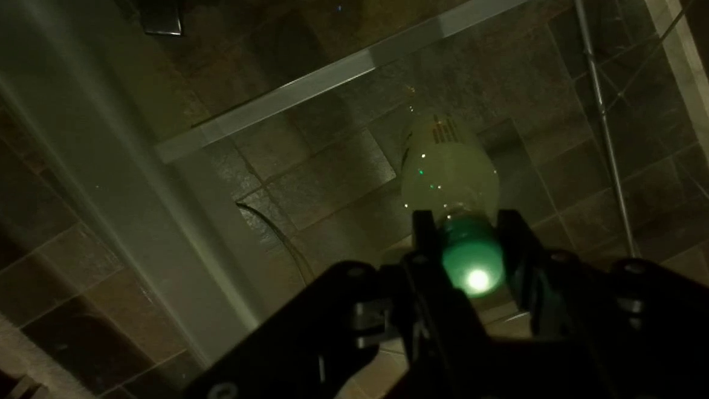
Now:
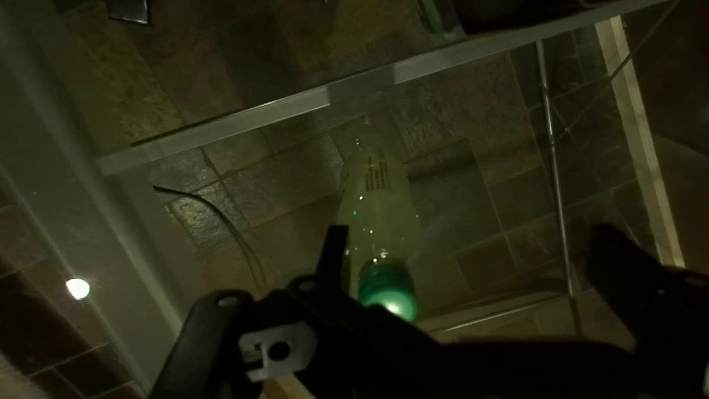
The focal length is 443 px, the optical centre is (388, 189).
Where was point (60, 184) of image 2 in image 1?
[121, 178]
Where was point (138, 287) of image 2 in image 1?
[207, 282]
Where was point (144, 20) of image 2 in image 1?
[178, 32]
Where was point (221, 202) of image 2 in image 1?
[266, 208]
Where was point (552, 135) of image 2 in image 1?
[601, 103]
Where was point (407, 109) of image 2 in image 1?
[445, 94]
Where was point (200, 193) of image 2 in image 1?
[245, 201]
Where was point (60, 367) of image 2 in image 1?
[128, 385]
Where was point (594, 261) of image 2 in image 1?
on the gripper
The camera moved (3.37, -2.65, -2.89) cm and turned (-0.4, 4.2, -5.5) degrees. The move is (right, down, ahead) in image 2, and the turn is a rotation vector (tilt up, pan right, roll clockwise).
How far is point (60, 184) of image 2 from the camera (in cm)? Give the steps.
In image 1: (121, 178)
Lens distortion: small
With the camera's turn undone = (121, 178) rotated by (0.4, -4.2, 5.5) degrees = (77, 146)
Shift in y = 146 - 184 = -38 px
Pixels from centre = 146 - 189 = -43 px
Depth = (focal length × move down - pixels from centre × move ahead) / shift = (443 × (-2.65) - (-43) × (-2.89)) / (-38) = (-1173.95 - 124.27) / (-38) = -1298.22 / (-38) = 34.2 cm
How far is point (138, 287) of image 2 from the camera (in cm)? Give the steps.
In image 1: (207, 282)
Lens distortion: small
With the camera's turn undone = (207, 282) rotated by (0.4, -4.2, 5.5) degrees = (160, 262)
Shift in y = 262 - 287 = -25 px
Pixels from centre = 262 - 189 = 73 px
Depth = (focal length × move down - pixels from centre × move ahead) / shift = (443 × (-2.65) - 73 × (-2.89)) / (-25) = (-1173.95 - (-210.97)) / (-25) = -962.98 / (-25) = 38.5 cm
